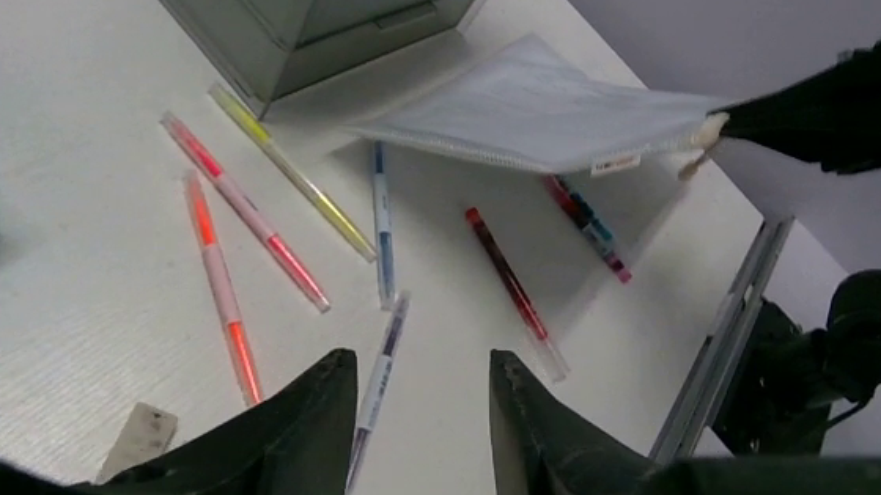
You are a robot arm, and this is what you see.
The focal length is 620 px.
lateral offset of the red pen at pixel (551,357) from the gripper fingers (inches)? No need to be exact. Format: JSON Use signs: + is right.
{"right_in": 3}
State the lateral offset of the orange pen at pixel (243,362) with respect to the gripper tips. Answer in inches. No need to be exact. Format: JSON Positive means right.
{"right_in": -4}
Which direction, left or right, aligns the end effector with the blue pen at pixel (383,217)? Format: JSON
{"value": "left"}
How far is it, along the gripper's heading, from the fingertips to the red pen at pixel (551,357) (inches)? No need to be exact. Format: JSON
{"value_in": 7}
